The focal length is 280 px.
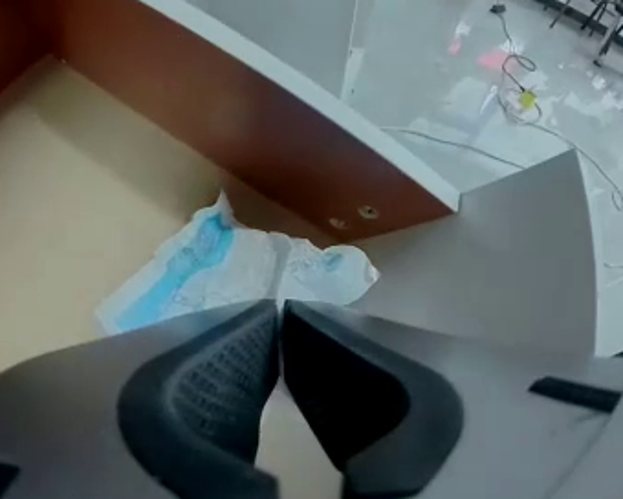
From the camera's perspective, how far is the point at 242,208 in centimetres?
20.2

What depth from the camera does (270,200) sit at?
210mm

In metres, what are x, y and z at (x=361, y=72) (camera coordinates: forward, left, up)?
(0.942, -0.218, 0.685)

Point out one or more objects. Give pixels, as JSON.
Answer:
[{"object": "crumpled paper", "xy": [228, 268]}]

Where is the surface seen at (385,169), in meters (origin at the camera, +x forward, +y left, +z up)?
(0.130, -0.037, 0.037)

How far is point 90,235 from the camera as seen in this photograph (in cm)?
15.6

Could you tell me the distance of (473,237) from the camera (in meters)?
0.121

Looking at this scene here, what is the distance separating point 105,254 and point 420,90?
1.130 metres

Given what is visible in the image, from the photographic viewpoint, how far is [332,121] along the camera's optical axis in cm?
11.4

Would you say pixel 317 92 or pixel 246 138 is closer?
pixel 317 92

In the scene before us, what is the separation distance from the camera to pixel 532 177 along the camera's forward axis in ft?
0.330

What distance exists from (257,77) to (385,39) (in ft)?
4.342

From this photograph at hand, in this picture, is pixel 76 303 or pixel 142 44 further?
pixel 76 303

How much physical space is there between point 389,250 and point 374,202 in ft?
0.112

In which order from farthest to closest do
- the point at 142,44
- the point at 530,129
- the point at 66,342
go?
the point at 530,129 > the point at 66,342 > the point at 142,44

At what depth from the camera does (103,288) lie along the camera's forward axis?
158 millimetres

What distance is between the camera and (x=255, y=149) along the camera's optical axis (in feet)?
0.513

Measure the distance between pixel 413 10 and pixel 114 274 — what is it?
179.3cm
